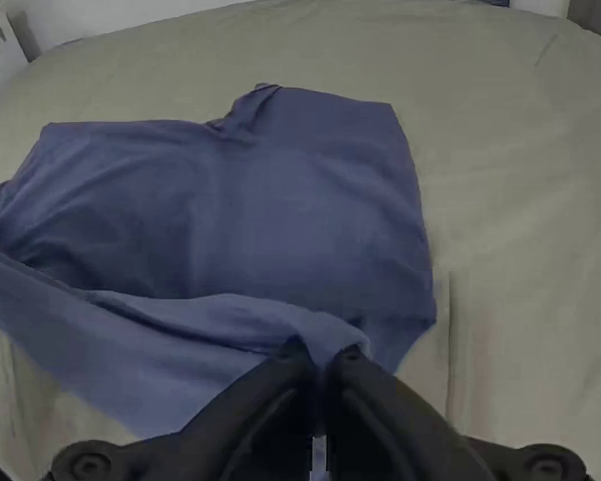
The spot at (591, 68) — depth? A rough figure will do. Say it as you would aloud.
Three hundred sixty millimetres.
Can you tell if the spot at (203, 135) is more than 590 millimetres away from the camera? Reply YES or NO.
NO.
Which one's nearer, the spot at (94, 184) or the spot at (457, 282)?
The spot at (457, 282).
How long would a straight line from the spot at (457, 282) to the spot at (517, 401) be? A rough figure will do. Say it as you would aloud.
One hundred nine millimetres.
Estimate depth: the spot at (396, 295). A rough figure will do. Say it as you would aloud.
Two hundred thirty-eight millimetres.
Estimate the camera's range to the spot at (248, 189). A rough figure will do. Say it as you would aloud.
Three hundred twenty-one millimetres.
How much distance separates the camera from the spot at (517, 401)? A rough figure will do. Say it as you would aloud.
One hundred eighty-four millimetres.
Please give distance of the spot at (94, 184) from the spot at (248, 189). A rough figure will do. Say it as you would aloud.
Two hundred twenty-two millimetres.
